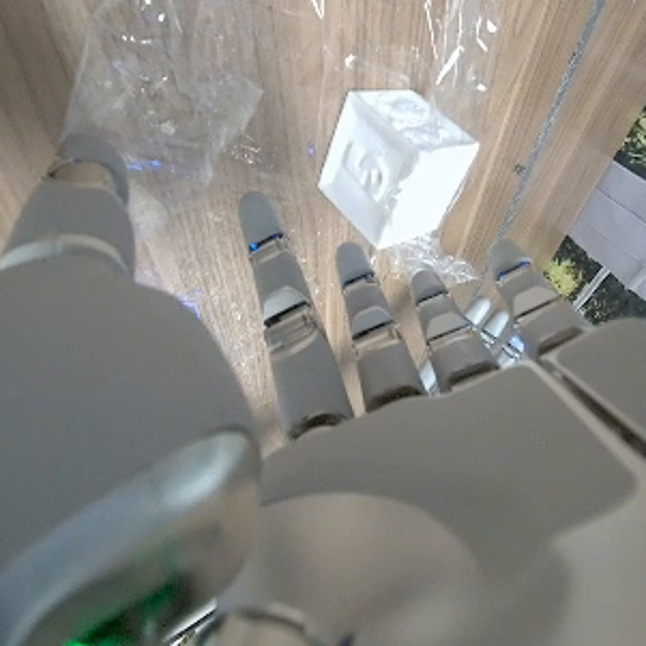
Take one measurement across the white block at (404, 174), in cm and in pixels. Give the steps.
Real span ≈ 6.9 cm
Endpoints: (334, 139), (453, 198)
Span in the image = √((453 − 334)² + (198 − 139)²) = 133 px
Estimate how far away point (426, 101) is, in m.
0.286
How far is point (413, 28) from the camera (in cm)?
23.9
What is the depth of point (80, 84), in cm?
15.4
